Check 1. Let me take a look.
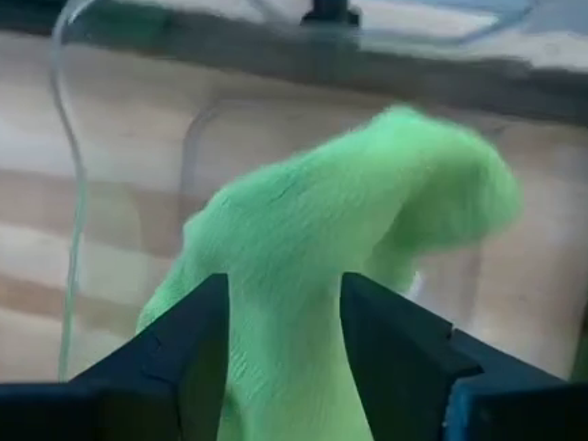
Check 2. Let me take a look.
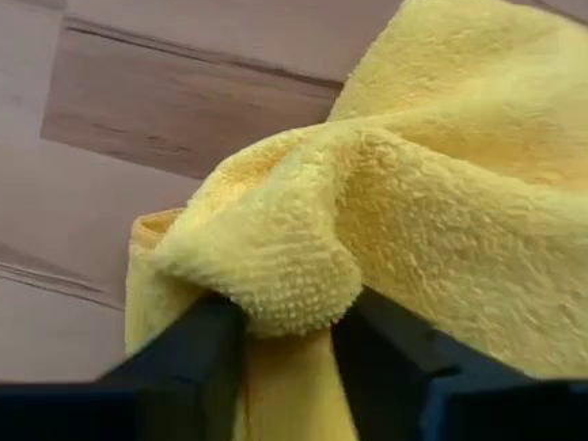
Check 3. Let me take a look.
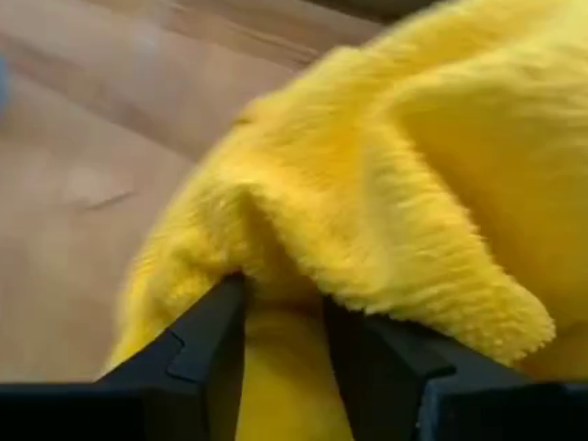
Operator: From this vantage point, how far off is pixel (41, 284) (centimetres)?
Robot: 22.6 centimeters
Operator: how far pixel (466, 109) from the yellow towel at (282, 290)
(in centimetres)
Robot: 5.2 centimeters
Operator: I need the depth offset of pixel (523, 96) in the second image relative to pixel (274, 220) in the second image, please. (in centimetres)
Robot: 3.4 centimeters
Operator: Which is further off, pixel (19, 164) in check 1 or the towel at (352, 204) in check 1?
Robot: pixel (19, 164) in check 1
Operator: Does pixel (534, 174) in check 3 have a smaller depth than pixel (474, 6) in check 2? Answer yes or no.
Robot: yes
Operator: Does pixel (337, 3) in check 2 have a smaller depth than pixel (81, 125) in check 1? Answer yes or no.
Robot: yes
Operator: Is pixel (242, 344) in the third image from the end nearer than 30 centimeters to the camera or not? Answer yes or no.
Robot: yes
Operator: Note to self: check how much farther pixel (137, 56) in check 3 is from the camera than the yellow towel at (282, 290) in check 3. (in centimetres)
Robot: 13.0 centimeters
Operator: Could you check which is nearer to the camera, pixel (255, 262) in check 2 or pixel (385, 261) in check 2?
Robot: pixel (255, 262) in check 2
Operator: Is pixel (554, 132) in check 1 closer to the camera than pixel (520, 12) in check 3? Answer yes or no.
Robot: no
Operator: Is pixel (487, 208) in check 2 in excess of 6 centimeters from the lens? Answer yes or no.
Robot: yes
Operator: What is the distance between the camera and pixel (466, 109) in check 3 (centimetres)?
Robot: 8.7 centimeters
